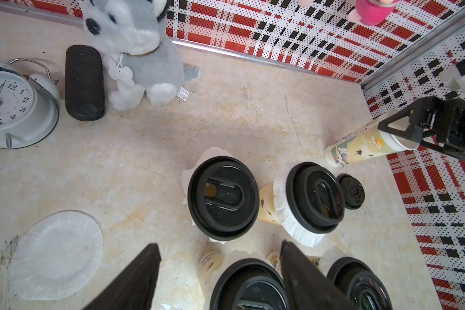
**Question:** Which one, the black case at 85,92 or the grey plush dog, is closer to the gripper's fingertips?
**Answer:** the grey plush dog

**Question:** Relative to the black lid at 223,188, is the grey plush dog on the left or the right in the image?
**Answer:** left

**Question:** Direction in the image for moving the black lid to the grey plush dog? Answer up or down.
**Answer:** up

**Question:** left or right: which way does the black case at 85,92 go to reach the cup?
**Answer:** right

